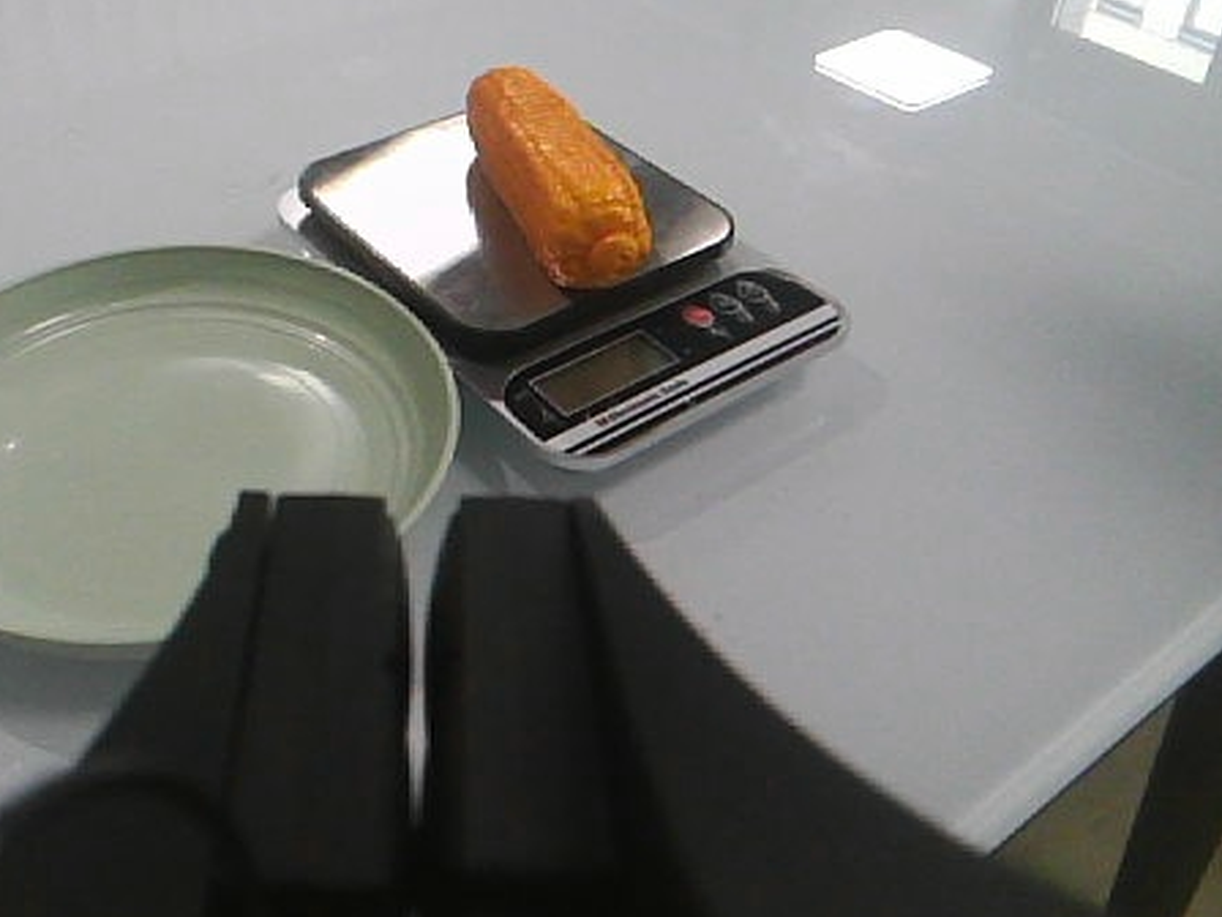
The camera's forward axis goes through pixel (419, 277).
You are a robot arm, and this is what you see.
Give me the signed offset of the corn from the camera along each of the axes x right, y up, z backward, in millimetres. (53, 29, -471)
